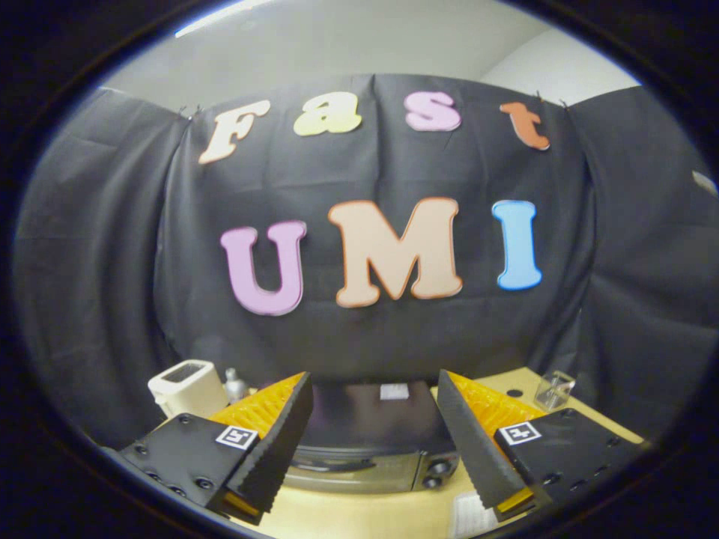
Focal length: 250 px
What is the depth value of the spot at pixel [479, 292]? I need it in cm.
67.6cm
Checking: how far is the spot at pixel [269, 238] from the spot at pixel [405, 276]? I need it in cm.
42.0cm
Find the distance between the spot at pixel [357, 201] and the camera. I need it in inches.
26.8in
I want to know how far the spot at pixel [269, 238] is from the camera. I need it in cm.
70.1cm
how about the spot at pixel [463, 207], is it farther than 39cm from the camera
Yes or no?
yes
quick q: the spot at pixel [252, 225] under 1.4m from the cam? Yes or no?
yes
